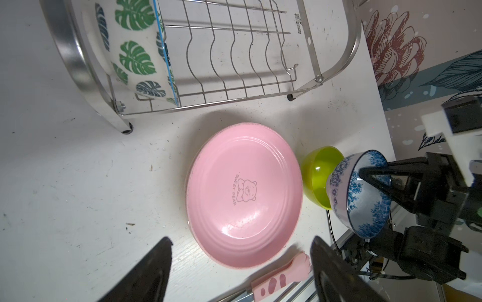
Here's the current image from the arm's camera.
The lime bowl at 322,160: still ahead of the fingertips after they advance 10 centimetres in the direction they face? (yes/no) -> Yes.
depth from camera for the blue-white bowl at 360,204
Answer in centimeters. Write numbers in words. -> Twenty-eight centimetres.
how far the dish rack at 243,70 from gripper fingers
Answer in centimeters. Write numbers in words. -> Twenty-nine centimetres.
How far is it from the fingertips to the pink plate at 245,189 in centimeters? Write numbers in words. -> Eighteen centimetres.
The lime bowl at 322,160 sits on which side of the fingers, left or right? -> Right.
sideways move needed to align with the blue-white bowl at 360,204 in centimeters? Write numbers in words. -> Twenty centimetres right.
